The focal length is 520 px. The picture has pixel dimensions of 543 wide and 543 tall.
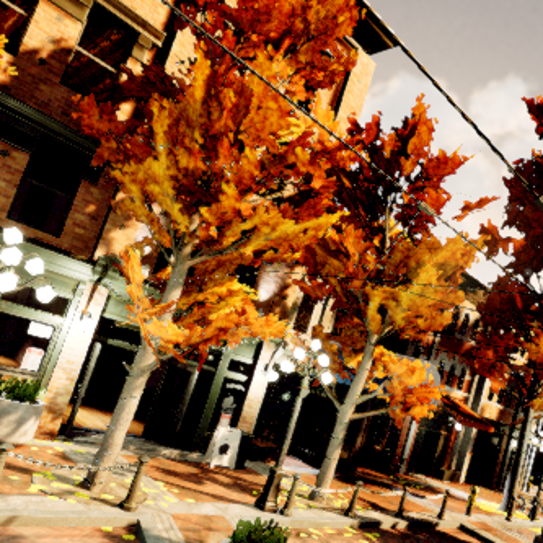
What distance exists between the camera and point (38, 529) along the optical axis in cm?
762

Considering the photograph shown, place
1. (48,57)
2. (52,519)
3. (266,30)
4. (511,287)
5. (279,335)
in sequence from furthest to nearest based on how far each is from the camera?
1. (511,287)
2. (48,57)
3. (279,335)
4. (266,30)
5. (52,519)

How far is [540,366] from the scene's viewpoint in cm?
1784

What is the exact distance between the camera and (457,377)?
23405mm

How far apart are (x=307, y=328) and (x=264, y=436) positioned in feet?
11.7

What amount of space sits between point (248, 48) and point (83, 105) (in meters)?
3.11

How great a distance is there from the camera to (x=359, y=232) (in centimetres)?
1213

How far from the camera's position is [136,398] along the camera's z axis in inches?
380

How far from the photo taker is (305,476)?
15253 mm

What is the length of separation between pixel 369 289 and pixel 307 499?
211 inches

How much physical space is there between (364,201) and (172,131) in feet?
21.9

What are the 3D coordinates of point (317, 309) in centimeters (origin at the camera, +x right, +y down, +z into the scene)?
(160, 126, 1689)

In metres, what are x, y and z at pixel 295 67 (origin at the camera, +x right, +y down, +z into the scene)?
(0.63, -4.14, 11.28)

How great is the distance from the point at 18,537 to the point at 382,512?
348 inches

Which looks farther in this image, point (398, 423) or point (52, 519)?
point (398, 423)

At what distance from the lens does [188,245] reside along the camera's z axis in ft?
32.8

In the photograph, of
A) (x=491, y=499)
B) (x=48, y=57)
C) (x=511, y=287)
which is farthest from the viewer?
(x=491, y=499)

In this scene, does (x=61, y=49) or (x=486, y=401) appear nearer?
(x=61, y=49)

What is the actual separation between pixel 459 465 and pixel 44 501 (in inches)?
801

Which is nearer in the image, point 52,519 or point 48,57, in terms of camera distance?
point 52,519

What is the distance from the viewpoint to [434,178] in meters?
12.6

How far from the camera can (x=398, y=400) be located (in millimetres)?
11866

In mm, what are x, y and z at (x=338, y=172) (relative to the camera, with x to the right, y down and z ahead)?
(1947, -2663, 14456)
